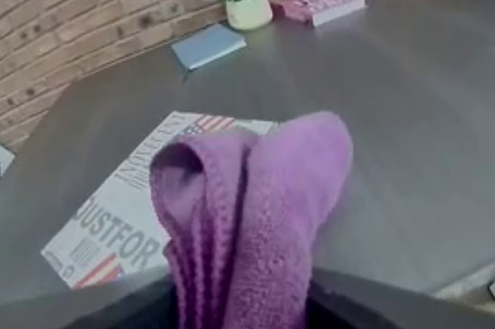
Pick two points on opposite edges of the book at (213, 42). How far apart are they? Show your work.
Physical span ≈ 15.4 cm
Edges: (178, 59), (235, 33)
Apparent span = √((235 − 178)² + (59 − 33)²) = 63 px
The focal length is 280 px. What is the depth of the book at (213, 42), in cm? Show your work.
Depth = focal length × physical span / apparent span = 280 × 15.4 / 63 = 68.4 cm
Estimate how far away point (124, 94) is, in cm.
61.8
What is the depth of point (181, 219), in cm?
9.5
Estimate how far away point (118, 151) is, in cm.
43.7
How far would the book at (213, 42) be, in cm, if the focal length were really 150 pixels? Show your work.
Depth = focal length × physical span / apparent span = 150 × 15.4 / 63 = 36.7 cm
